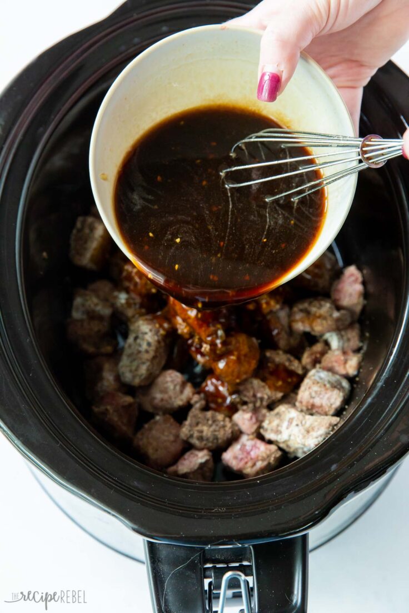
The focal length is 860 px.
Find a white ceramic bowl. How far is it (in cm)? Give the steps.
Position in the image: (211, 84)
Edge pixels: (102, 102), (350, 122)
Apparent span = √((350 − 102)² + (122 − 102)²) = 249 px
Actual span ≈ 14.9 cm
Depth = focal length × actual span / apparent span = 860 × 14.9 / 249 = 51.5 cm
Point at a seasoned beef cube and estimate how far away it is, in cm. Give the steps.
Position in the image: (296, 429)
Edge pixels: (261, 427), (330, 431)
Apparent span = √((330 − 261)² + (431 − 427)²) = 69 px
Actual span ≈ 4.5 cm
Depth = focal length × actual span / apparent span = 860 × 4.5 / 69 = 56.1 cm
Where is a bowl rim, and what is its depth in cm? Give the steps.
Position in the image: (105, 110)
Edge pixels: (98, 110), (348, 210)
Apparent span = √((348 − 98)² + (210 − 110)²) = 269 px
Actual span ≈ 15.6 cm
Depth = focal length × actual span / apparent span = 860 × 15.6 / 269 = 49.9 cm
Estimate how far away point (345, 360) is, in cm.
59.1
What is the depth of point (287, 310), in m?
0.610
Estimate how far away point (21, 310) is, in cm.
50.6
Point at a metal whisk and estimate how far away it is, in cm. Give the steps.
Position in the image: (315, 162)
Edge pixels: (220, 172), (400, 151)
Apparent span = √((400 − 220)² + (172 − 151)²) = 181 px
Actual span ≈ 10.6 cm
Depth = focal length × actual span / apparent span = 860 × 10.6 / 181 = 50.4 cm
